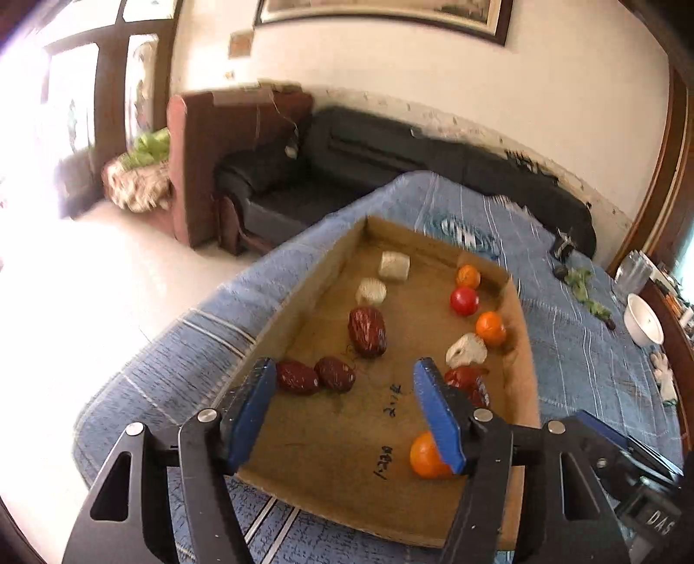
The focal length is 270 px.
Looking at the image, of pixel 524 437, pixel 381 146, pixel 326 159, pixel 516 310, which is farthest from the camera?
pixel 326 159

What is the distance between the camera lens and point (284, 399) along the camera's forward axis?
6.53 inches

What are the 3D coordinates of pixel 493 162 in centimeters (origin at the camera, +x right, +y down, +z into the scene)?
(76.8, -67.0, 111.8)

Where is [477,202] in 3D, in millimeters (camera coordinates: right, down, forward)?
(338, -228, 598)

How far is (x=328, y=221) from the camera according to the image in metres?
0.357

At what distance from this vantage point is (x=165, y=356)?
6.34 inches

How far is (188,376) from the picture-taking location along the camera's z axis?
155 millimetres

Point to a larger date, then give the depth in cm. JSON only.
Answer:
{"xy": [368, 331], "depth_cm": 19.7}

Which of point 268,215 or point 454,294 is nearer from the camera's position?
point 454,294

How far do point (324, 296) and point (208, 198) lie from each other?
1.366 metres

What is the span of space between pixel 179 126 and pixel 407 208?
117.4 centimetres

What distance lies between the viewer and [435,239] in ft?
1.002

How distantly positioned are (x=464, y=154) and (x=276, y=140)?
107.2 centimetres

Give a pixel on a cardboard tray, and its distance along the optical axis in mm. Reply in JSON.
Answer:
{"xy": [329, 451], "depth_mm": 145}

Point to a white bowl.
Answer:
[646,321]

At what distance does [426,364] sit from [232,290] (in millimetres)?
185

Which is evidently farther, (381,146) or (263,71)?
(263,71)

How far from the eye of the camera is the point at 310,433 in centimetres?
15.2

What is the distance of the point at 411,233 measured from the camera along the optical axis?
311mm

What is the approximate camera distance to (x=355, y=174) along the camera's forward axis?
137.0 cm
